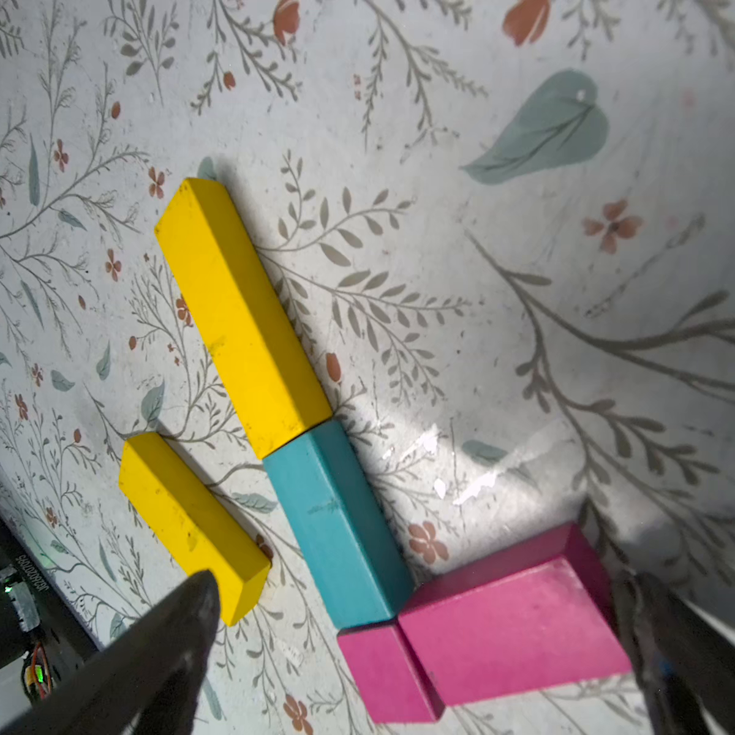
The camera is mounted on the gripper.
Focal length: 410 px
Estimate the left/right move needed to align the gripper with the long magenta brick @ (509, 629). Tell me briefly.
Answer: 2.0 centimeters right, approximately.
